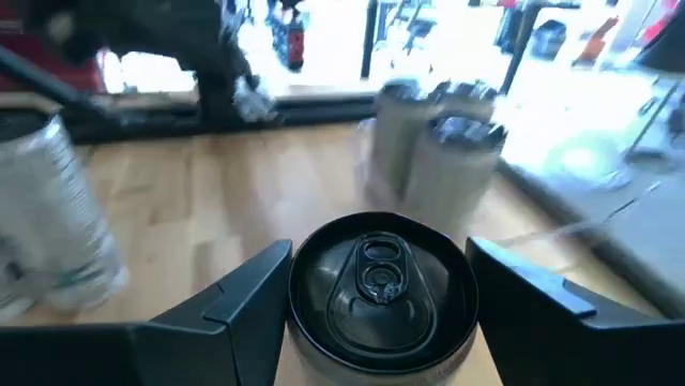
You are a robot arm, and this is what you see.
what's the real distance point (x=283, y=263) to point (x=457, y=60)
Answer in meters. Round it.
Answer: Looks like 3.9 m.
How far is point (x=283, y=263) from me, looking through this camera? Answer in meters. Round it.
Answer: Maybe 0.1 m.
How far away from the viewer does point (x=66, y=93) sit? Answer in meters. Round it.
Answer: It's about 0.4 m away.
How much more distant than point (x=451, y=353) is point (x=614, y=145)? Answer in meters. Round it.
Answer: by 2.4 m
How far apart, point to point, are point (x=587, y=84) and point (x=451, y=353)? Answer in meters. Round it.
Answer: Roughly 4.3 m in a straight line.
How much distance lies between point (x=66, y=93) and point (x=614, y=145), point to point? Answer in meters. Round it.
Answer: Straight line: 3.1 m.
